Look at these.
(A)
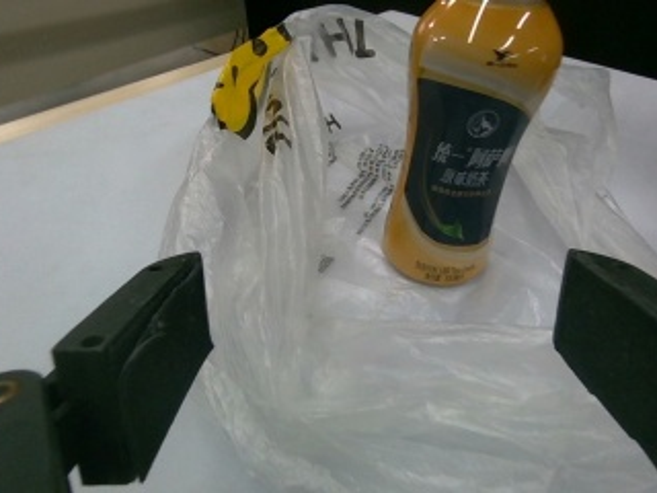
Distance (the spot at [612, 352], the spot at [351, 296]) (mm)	167
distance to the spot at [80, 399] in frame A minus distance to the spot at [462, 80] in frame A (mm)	-110
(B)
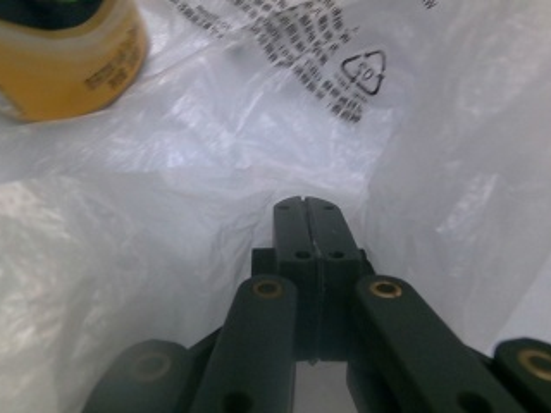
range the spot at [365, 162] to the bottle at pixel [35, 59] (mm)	109
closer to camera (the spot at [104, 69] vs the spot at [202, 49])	spot at [104, 69]
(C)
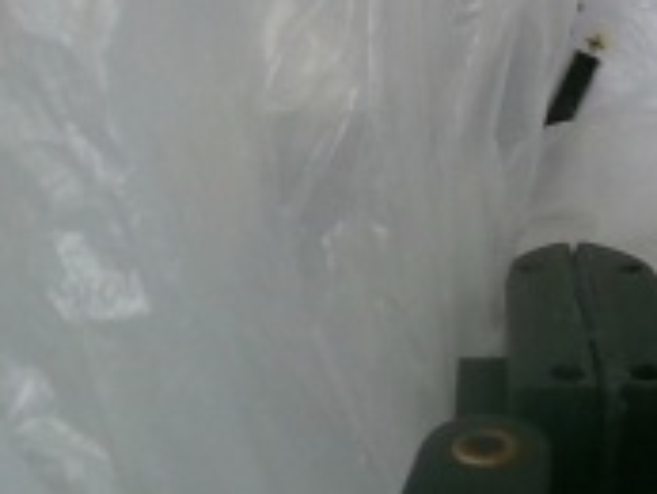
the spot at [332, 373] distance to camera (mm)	122
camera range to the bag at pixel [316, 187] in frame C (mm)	122
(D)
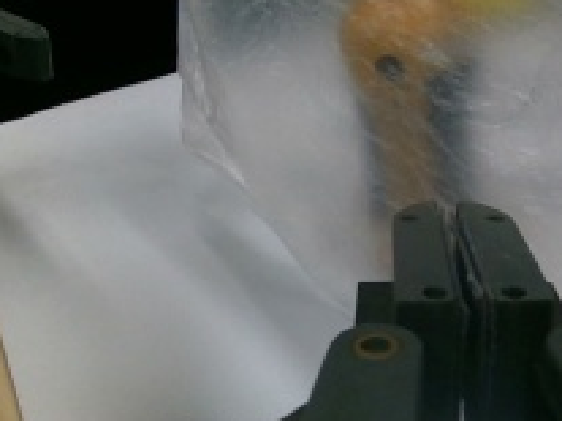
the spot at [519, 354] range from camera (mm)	72
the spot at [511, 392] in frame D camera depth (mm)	72
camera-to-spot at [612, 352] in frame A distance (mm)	77
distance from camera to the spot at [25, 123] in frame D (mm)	579
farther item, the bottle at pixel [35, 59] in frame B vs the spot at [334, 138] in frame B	spot at [334, 138] in frame B
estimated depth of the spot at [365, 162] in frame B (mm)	139
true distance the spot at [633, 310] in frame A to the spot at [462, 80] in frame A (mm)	128
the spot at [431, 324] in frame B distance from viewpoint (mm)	61
